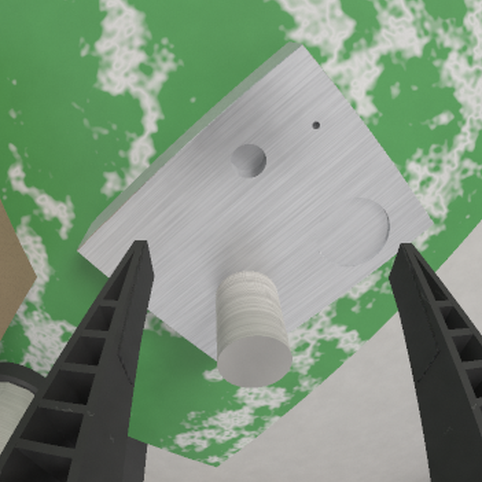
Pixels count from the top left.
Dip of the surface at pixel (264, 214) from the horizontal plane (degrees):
0
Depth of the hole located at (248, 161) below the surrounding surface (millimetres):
13
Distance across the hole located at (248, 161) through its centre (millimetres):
20
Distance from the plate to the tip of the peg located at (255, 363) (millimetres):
60
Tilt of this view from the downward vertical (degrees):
29
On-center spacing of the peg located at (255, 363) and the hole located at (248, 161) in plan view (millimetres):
90
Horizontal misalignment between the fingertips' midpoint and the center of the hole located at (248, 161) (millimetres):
2
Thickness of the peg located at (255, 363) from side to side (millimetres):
40
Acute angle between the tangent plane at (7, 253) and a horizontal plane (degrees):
90
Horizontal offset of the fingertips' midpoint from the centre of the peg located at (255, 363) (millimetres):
89
